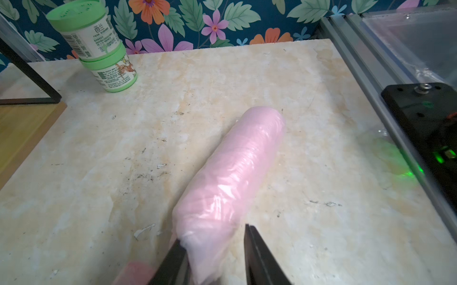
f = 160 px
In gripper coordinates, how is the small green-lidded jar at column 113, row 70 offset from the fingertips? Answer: left by 17.0 centimeters / up by 7.1 centimeters / forward by 21.3 centimeters
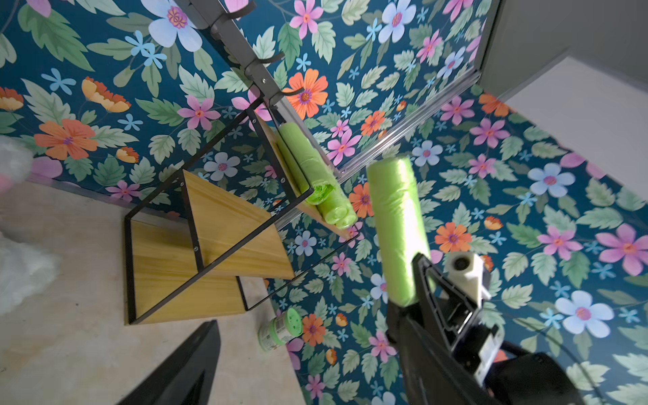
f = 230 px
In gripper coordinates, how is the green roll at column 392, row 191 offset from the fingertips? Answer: right by 7.5 centimeters / up by 0.2 centimeters / forward by 13.3 centimeters
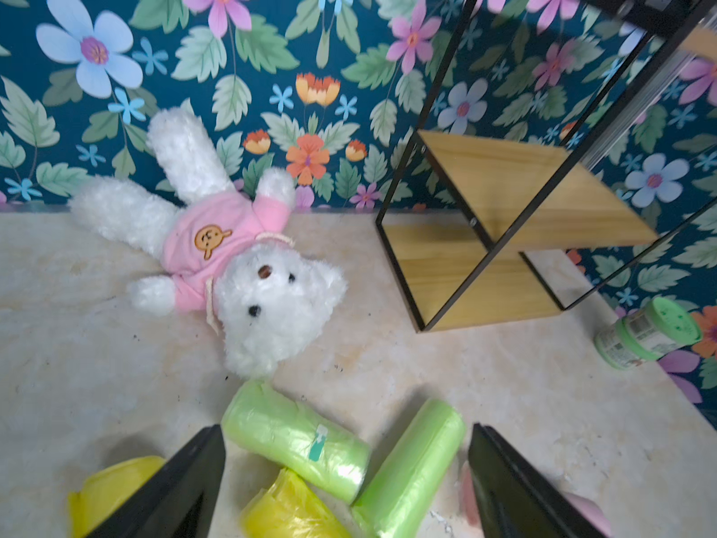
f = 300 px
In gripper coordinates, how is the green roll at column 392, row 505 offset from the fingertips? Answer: right by 3.5 centimeters / down by 20.0 centimeters / forward by 8.5 centimeters
